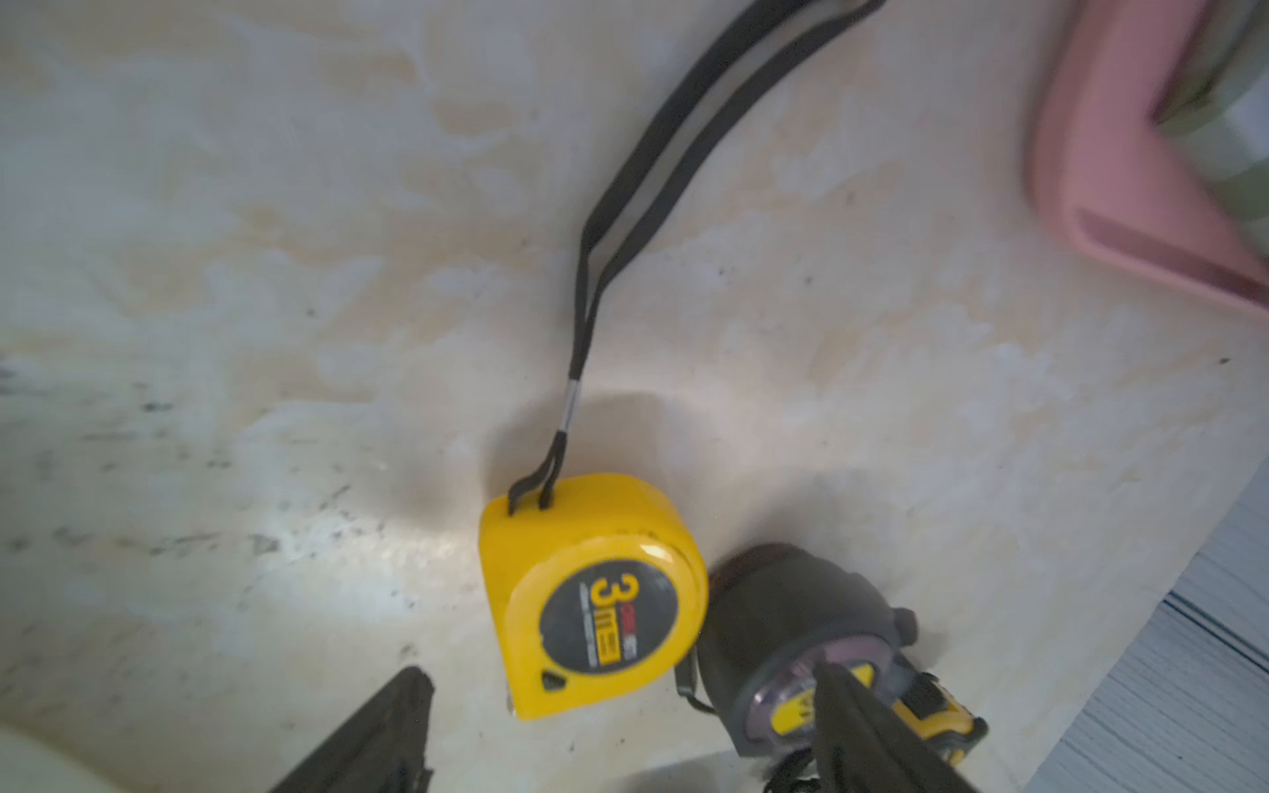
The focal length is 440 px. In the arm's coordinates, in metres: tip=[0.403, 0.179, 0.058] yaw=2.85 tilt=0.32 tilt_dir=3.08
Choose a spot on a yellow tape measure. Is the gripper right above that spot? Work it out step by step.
Yellow tape measure: at (591, 596)
Going straight down, the gripper lands at: (610, 623)
Error right in the image ≈ -0.004 m
Error up in the image ≈ 0.008 m
Image right, in the arm's axes = (cos(yaw), sin(yaw)) = (cos(2.85), sin(2.85)) = (-0.958, 0.287)
Image up, in the arm's axes = (-sin(yaw), cos(yaw)) = (-0.287, -0.958)
Move = error right × image right + error up × image up = -0.004 × (-0.958, 0.287) + 0.008 × (-0.287, -0.958) = (0.002, -0.009) m
New position = tip + move = (0.403, 0.179) + (0.002, -0.009) = (0.405, 0.170) m
Distance to move = √(0.002² + (-0.009)²) = 0.009 m
Lined up (within 0.02 m)? 0.009 < 0.02, so yes
